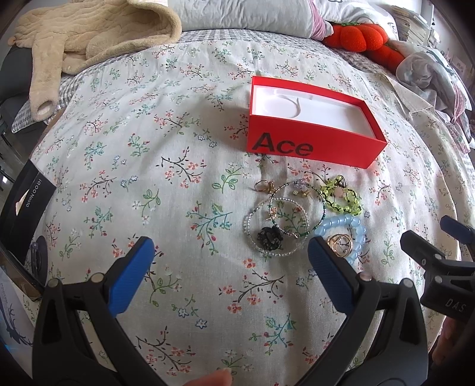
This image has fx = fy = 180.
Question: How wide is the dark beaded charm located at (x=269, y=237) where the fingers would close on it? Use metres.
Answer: 0.023 metres.

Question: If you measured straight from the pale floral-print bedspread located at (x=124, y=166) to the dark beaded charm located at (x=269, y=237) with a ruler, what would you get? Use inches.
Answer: 7.5 inches.

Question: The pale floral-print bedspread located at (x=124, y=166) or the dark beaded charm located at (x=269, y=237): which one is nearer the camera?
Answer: The dark beaded charm.

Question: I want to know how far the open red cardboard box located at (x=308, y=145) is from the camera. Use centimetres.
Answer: 19.2 centimetres.

